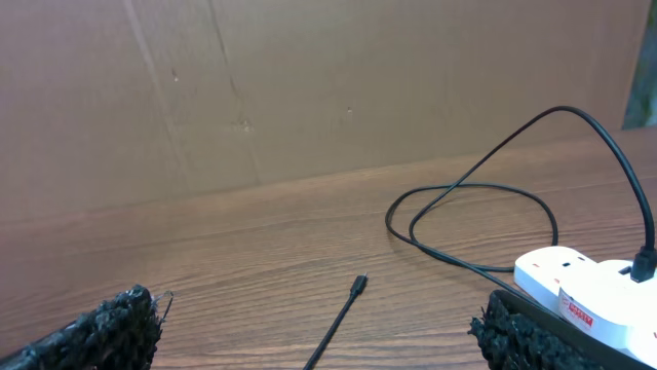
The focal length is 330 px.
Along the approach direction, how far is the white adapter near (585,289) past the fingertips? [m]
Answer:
Still 0.119 m.
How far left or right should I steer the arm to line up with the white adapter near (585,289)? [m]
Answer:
Roughly 0.192 m right.
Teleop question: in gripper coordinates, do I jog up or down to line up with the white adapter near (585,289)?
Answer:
The gripper should go down.
